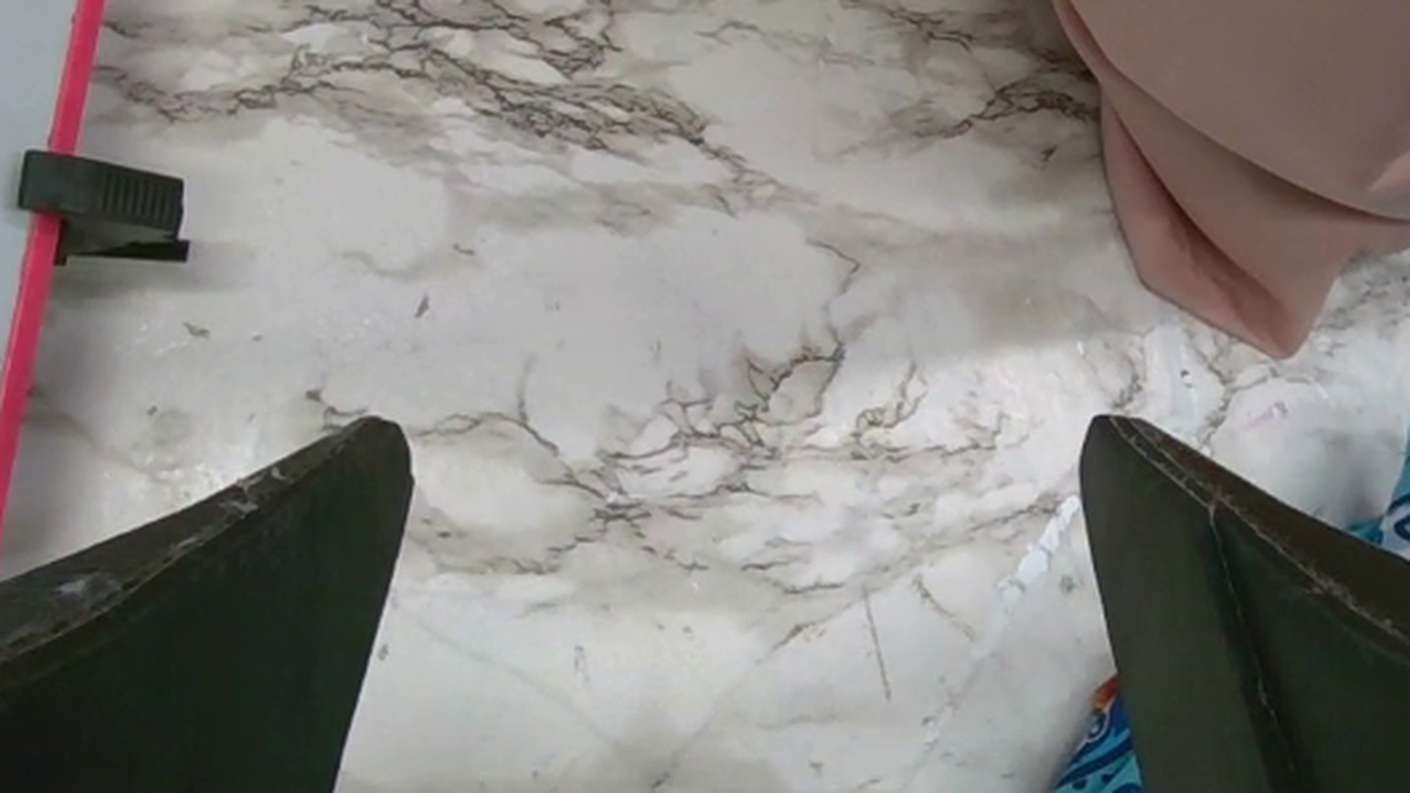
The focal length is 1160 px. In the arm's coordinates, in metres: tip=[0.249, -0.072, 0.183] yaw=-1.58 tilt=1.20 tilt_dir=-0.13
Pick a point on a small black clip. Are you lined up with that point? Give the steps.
Small black clip: at (118, 206)
Where the gripper would land if lowered vertically: (570, 558)
Error right in the image ≈ -0.110 m
Error up in the image ≈ 0.070 m
Image right, in the arm's axes = (cos(yaw), sin(yaw)) = (cos(-1.58), sin(-1.58)) = (-0.009, -1.000)
Image up, in the arm's axes = (-sin(yaw), cos(yaw)) = (1.000, -0.009)
Move = error right × image right + error up × image up = -0.110 × (-0.009, -1.000) + 0.070 × (1.000, -0.009) = (0.071, 0.109) m
Goal = tip + move = (0.249, -0.072) + (0.071, 0.109) = (0.320, 0.037) m
Length of the move = √(0.071² + 0.109²) = 0.130 m
Lined up (within 0.02 m)? 0.130 ≥ 0.02, so no
